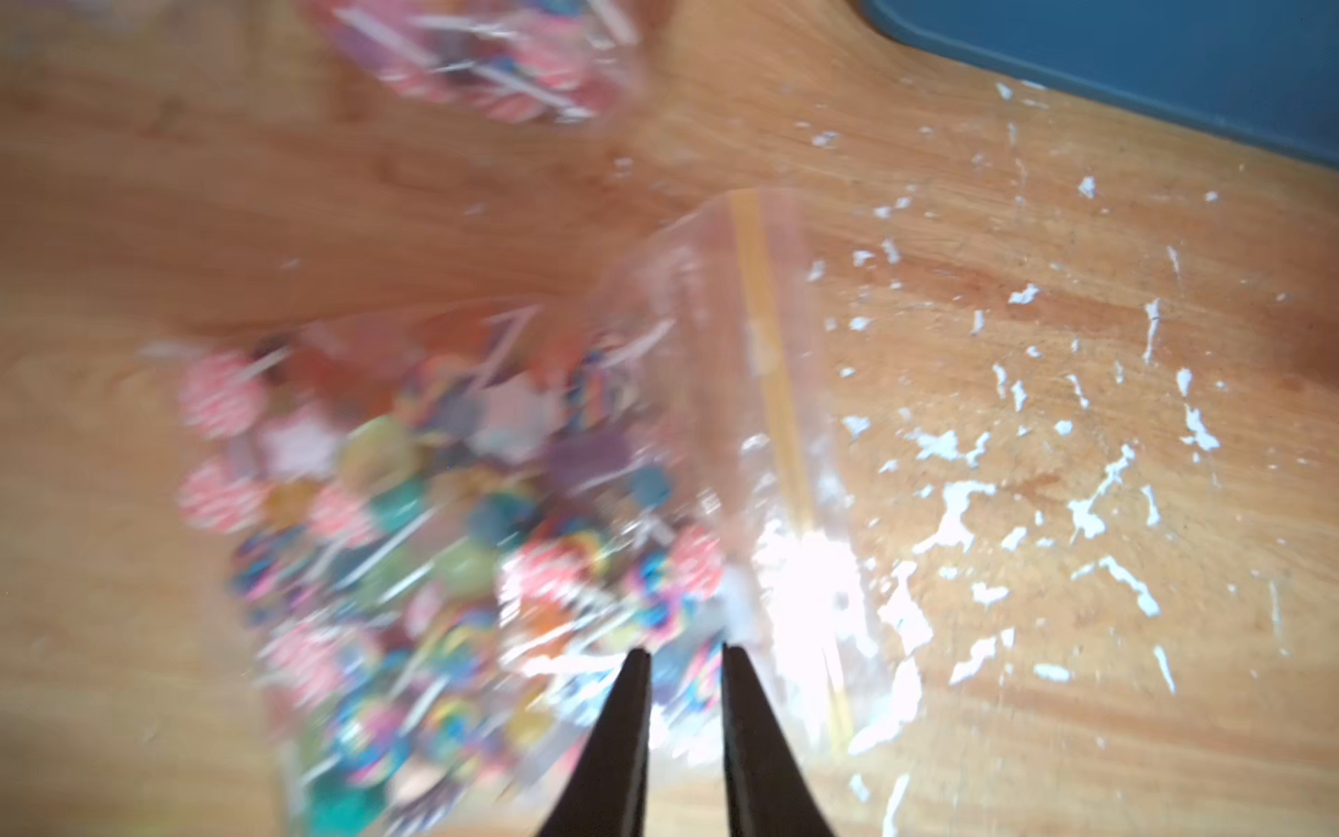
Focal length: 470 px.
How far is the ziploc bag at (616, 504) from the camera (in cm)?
16.7
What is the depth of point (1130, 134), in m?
0.176
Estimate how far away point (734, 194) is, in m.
0.168
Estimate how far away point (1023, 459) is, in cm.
18.0
